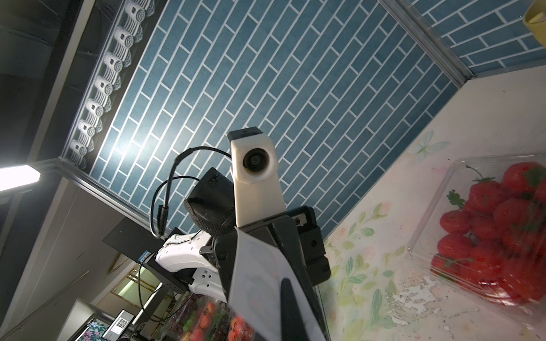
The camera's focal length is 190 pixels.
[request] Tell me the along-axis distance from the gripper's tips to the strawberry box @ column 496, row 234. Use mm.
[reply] 137 mm
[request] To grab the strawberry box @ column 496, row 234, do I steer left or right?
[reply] right
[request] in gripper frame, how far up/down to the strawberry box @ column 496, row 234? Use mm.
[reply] down: 90 mm
